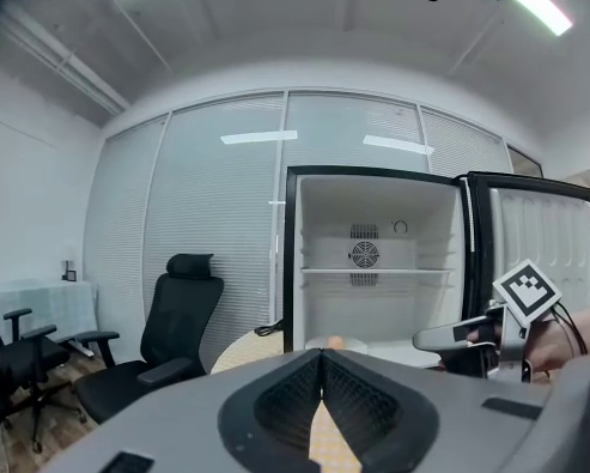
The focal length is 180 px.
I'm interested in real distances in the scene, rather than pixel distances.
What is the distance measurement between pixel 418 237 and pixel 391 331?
1.025 ft

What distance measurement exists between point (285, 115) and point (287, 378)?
1.582 m

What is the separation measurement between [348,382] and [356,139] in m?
1.441

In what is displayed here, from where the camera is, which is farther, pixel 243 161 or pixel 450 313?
pixel 243 161

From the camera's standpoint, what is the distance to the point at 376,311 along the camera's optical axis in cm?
49.4

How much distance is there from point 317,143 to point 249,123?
556mm

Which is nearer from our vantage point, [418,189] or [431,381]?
[431,381]

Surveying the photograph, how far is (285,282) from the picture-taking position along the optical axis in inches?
13.64

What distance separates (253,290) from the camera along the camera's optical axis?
43.84 inches

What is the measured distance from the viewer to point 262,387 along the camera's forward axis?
0.193 ft

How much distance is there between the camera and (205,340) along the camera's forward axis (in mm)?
1091

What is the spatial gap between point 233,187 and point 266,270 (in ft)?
2.006

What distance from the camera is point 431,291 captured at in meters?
0.394

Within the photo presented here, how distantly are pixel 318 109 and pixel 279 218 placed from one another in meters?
0.920

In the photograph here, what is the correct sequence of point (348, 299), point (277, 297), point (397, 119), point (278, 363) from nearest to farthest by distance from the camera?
point (278, 363) < point (348, 299) < point (277, 297) < point (397, 119)

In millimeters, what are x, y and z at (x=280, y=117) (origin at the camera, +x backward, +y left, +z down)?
(-1295, 123, -908)

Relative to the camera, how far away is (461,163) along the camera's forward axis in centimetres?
110.7

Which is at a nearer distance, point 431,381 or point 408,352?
point 431,381

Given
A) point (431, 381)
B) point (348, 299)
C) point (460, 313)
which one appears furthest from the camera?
point (348, 299)

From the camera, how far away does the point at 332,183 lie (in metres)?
0.388

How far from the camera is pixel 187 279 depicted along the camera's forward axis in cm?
100.0

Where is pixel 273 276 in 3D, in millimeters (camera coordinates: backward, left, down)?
(-1115, 138, 246)

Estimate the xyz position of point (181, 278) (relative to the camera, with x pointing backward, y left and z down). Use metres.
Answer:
(-1.010, 0.701, 0.237)
